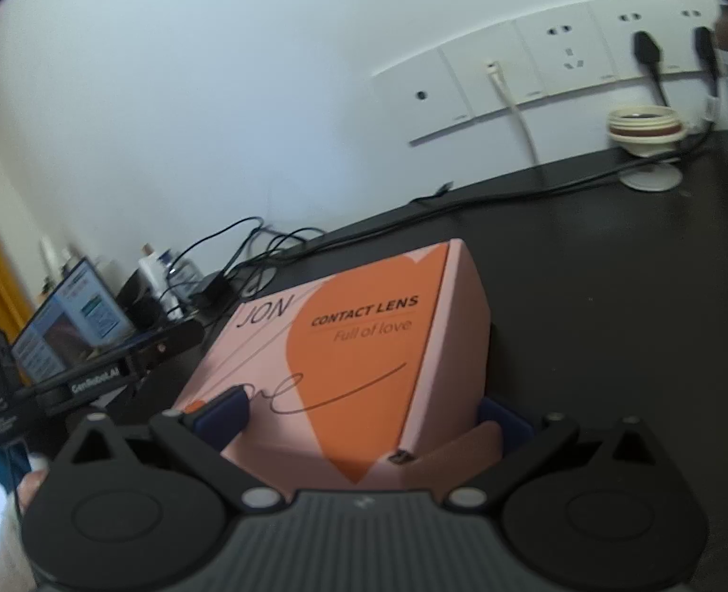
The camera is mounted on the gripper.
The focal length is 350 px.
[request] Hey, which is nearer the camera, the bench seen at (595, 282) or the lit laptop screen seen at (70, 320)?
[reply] The bench
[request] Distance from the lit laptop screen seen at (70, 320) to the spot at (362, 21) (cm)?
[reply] 77.0 centimeters
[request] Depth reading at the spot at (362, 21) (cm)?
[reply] 30.0 centimeters
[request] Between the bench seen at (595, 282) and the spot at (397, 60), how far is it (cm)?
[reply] 30.6 centimeters
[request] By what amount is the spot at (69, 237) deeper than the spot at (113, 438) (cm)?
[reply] 85.7 centimeters
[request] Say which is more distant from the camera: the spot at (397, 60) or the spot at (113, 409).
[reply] The spot at (113, 409)
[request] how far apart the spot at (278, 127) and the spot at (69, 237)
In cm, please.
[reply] 106.8 centimeters
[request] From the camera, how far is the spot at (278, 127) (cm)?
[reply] 42.8 centimeters
